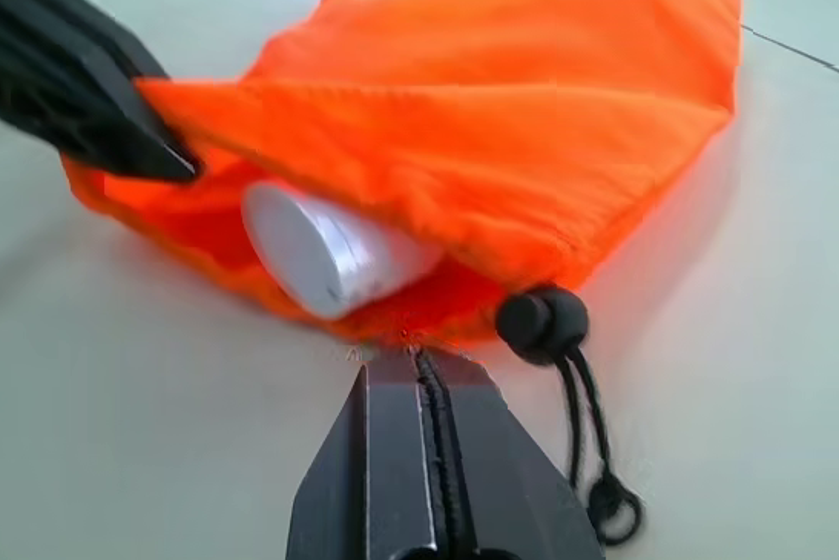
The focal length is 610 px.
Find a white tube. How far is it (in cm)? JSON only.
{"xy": [321, 252], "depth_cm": 13.1}
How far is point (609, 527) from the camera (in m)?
0.118
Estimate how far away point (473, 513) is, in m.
0.060
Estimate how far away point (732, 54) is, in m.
0.202
